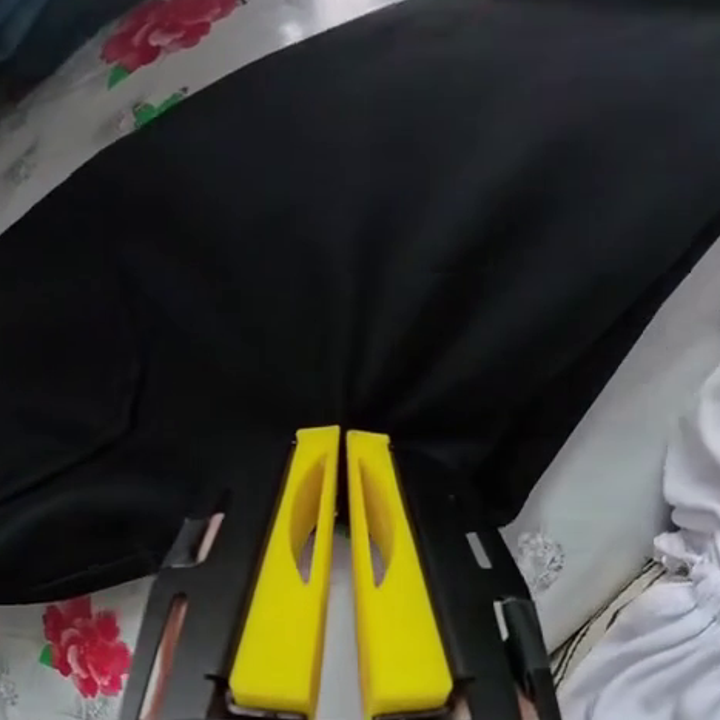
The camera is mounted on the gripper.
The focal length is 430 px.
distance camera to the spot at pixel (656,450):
21 cm.
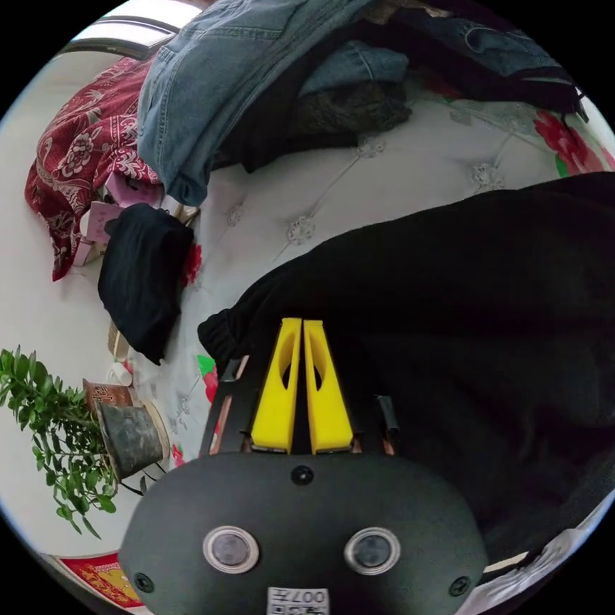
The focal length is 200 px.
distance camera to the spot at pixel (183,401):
32 cm.
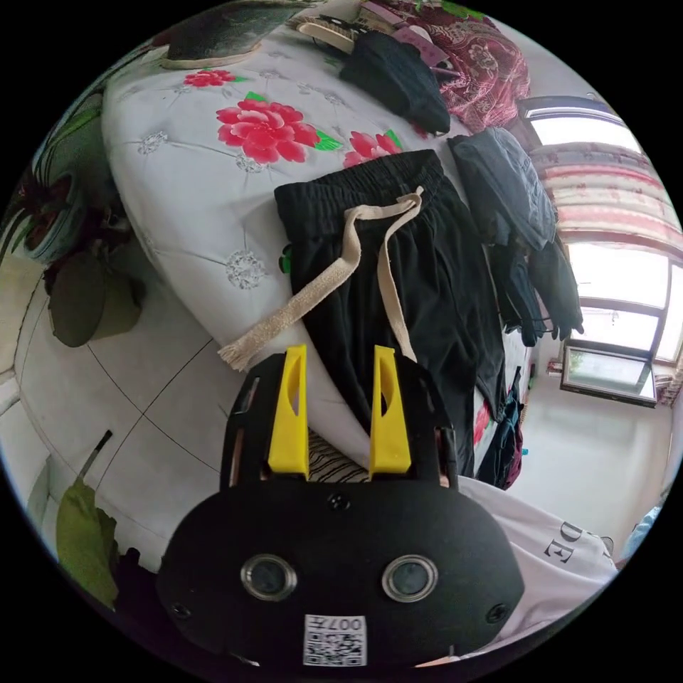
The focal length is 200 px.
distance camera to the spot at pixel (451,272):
33 cm.
